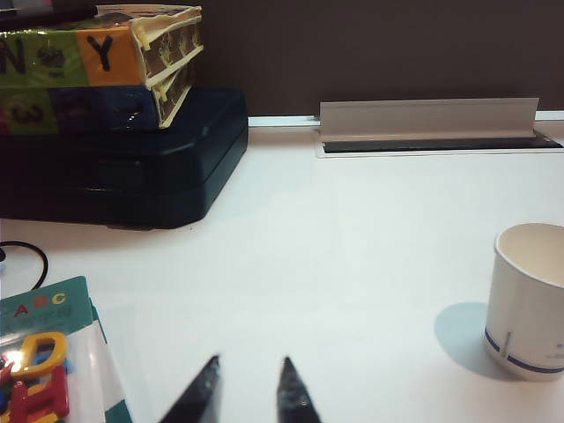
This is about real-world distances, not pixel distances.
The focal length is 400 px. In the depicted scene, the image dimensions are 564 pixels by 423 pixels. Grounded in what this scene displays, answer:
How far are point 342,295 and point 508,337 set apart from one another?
0.125m

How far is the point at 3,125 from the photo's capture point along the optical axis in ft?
1.379

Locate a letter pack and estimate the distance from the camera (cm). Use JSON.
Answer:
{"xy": [40, 353], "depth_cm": 24.2}

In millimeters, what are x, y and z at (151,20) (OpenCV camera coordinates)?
(-139, -193, 404)

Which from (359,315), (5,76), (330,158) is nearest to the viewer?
(359,315)

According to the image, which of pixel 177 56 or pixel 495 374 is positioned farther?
pixel 177 56

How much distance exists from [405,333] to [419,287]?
5.8cm

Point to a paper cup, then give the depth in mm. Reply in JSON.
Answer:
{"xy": [529, 300], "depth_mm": 234}

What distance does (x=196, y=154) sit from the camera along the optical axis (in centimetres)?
41.5

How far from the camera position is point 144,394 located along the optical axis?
0.260 metres

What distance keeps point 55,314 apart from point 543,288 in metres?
0.309

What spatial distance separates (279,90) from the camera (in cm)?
69.2

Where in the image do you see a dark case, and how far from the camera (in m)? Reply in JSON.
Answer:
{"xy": [133, 168], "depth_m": 0.399}

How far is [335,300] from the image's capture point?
13.09 inches

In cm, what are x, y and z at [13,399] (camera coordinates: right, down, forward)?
(-14.8, 10.0, 21.3)

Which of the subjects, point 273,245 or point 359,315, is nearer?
point 359,315

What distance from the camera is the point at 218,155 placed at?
476mm

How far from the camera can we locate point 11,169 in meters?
0.422

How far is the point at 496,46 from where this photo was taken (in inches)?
26.20

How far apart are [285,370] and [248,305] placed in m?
0.071
